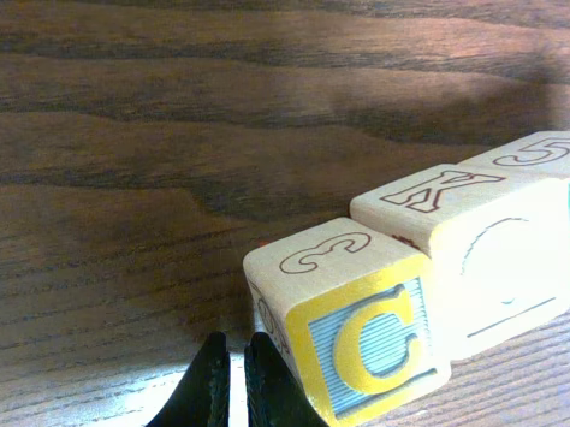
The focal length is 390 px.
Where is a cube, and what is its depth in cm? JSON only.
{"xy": [339, 278], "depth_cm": 7.0}
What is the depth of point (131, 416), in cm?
9.8
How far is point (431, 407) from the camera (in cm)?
11.9
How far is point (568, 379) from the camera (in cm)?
13.0
